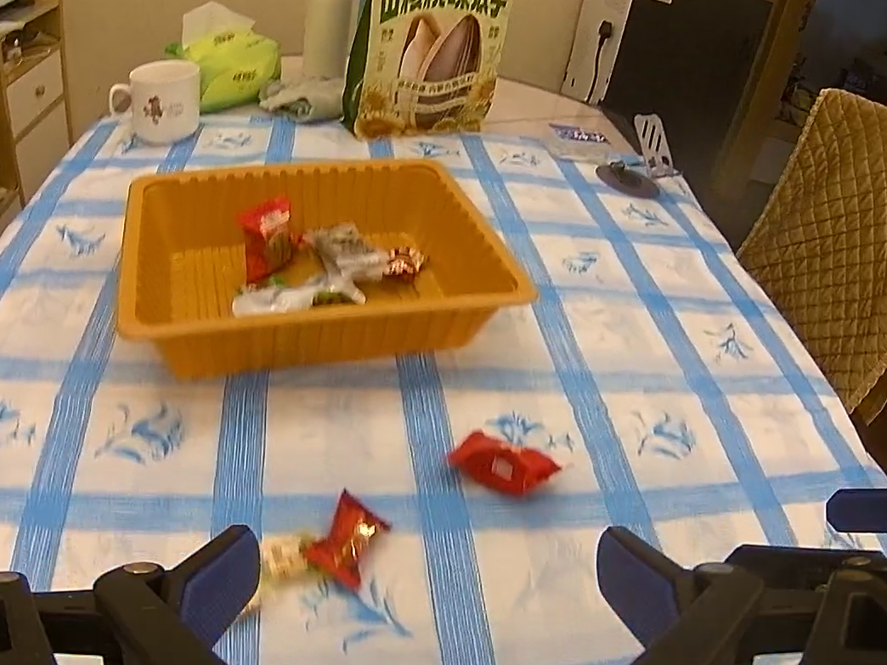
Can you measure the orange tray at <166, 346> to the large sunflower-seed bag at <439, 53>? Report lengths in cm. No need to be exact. Looks like 51 centimeters.
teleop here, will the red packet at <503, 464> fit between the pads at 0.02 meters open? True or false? false
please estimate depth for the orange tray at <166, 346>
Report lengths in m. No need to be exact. The depth is 0.37 meters.
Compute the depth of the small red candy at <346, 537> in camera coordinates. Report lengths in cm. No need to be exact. The small red candy at <346, 537> sits about 32 centimeters away.
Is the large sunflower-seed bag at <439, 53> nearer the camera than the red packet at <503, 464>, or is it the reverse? The nearer one is the red packet.
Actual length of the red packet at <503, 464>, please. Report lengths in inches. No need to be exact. I'd put the red packet at <503, 464> at 2 inches.
